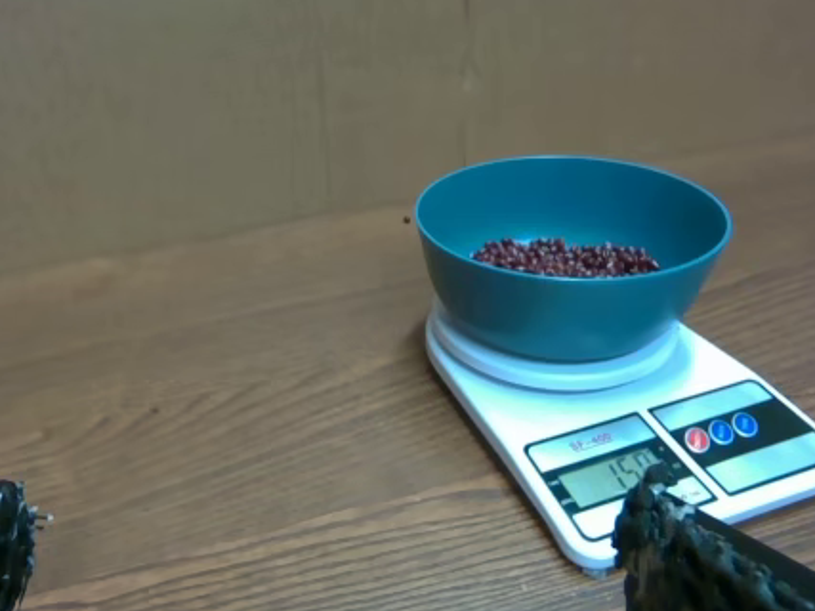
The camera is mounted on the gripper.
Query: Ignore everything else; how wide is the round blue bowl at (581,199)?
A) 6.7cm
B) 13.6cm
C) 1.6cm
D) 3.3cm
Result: B
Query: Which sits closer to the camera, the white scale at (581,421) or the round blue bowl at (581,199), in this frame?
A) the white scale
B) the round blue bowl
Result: A
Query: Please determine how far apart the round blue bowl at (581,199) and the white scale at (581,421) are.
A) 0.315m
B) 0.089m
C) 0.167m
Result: C
